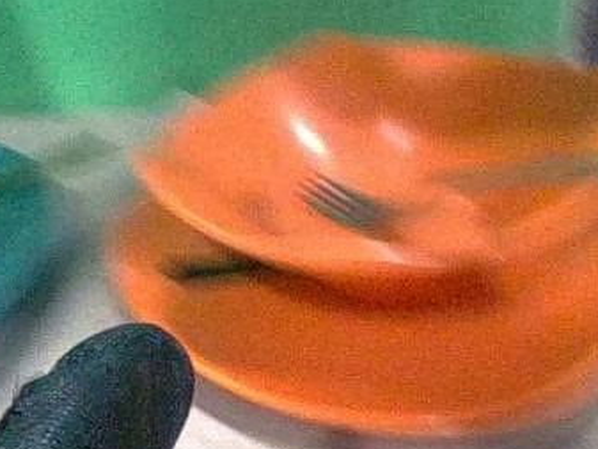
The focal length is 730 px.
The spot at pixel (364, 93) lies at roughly 14.1in from the camera.
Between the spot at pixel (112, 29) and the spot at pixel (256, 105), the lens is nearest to the spot at pixel (256, 105).
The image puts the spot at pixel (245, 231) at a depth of 10.9in.
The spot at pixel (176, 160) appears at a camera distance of 11.2in.
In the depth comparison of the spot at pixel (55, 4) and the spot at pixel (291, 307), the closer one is the spot at pixel (291, 307).
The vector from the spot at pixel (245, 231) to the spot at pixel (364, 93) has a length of 4.6in.
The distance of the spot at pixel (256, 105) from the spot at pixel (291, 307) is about 4.4in.
